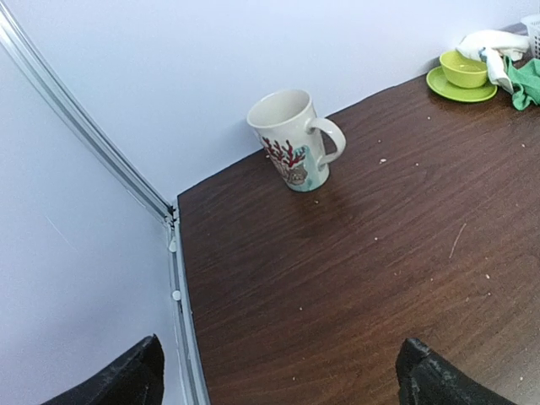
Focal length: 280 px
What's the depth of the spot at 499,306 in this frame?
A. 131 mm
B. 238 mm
B
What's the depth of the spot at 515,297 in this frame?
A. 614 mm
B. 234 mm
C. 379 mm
B
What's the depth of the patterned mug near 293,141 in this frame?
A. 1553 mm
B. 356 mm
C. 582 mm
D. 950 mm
B
